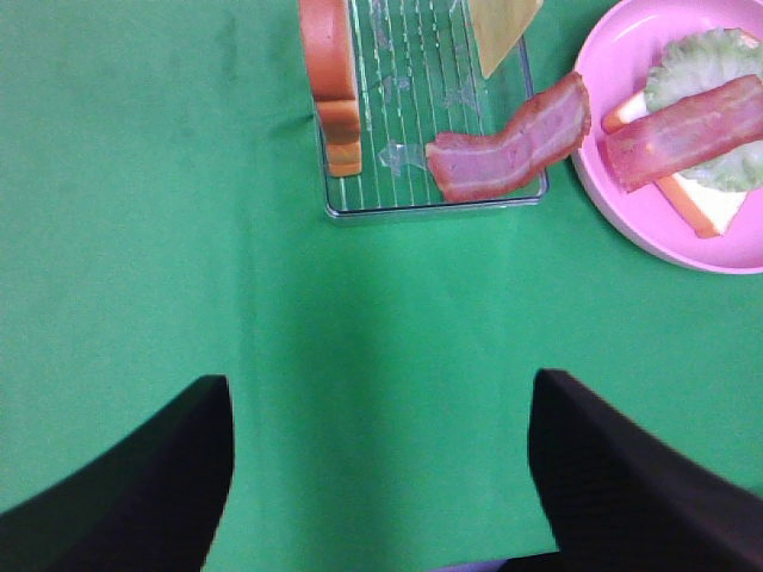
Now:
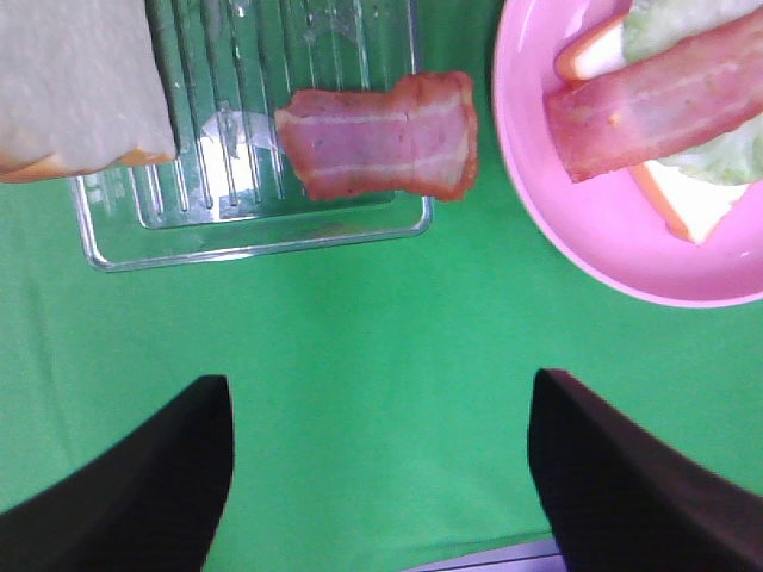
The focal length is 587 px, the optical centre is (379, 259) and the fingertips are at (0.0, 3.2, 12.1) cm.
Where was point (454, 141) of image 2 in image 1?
[570, 116]
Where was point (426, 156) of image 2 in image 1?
[543, 143]
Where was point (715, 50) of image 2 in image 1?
[705, 105]
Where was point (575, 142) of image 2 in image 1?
[625, 163]
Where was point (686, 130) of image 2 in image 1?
[697, 152]
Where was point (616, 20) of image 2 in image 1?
[639, 91]
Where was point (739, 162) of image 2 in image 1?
[736, 175]
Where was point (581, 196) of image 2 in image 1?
[631, 204]
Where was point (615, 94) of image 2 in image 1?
[647, 130]
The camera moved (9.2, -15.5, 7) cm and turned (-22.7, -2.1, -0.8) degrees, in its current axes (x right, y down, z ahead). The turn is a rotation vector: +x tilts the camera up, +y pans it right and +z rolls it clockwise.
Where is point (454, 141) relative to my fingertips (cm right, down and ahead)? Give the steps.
Match in image 1: (570, 116)
Lens distortion: small
Without the rotation = (570, 116) rotated by (22.7, 2.1, 0.8) degrees = (641, -175)
Parallax in y = -175 − 141 = -316 px
Pixels from centre = -175 − 259 = -434 px
Depth = (focal length × move down − pixels from centre × move ahead) / parallax = (587 × (-15.5) − (-434) × 7) / (-316) = (-9098.5 − (-3038)) / (-316) = -6060.5 / (-316) = 19.2 cm
Right of the camera = (x − centre x) × depth / focal length = (454 − 379) × 19.2 / 587 = 2.5 cm
Down from the camera = (y − centre y) × depth / focal length = (141 − 259) × 19.2 / 587 = -3.9 cm
Offset = (right, down, depth) − fingertips = (2.5, -3.9, 19.2) − (0.0, 3.2, 12.1) = (2.5, -7.1, 7.1) cm
Between the fingers? no
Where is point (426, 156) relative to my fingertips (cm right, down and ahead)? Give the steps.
Match in image 1: (543, 143)
Lens distortion: small
Without the rotation = (543, 143) rotated by (22.7, 2.1, 0.8) degrees = (603, -135)
Parallax in y = -135 − 156 = -291 px
Pixels from centre = -135 − 259 = -394 px
Depth = (focal length × move down − pixels from centre × move ahead) / parallax = (587 × (-15.5) − (-394) × 7) / (-291) = (-9098.5 − (-2758)) / (-291) = -6340.5 / (-291) = 21.8 cm
Right of the camera = (x − centre x) × depth / focal length = (426 − 379) × 21.8 / 587 = 1.7 cm
Down from the camera = (y − centre y) × depth / focal length = (156 − 259) × 21.8 / 587 = -3.8 cm
Offset = (right, down, depth) − fingertips = (1.7, -3.8, 21.8) − (0.0, 3.2, 12.1) = (1.7, -7.0, 9.7) cm
Between the fingers? no
